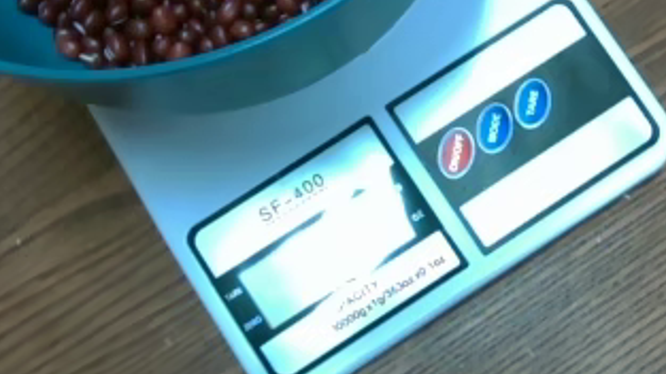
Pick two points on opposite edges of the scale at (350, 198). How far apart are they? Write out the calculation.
Actual size ~ 15.1 cm
Opposite edges: (180, 267), (592, 10)
Size in pixels = sqrt((592 - 180)**2 + (267 - 10)**2) = 486 px
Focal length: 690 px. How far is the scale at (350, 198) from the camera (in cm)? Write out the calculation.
Depth = focal length * actual size / size in pixels = 690 * 15.1 / 486 = 21.4 cm
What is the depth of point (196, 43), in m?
0.189
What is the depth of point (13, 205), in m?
0.238
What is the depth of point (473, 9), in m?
0.220
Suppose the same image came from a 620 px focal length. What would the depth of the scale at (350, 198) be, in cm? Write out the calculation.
Depth = focal length * actual size / size in pixels = 620 * 15.1 / 486 = 19.3 cm
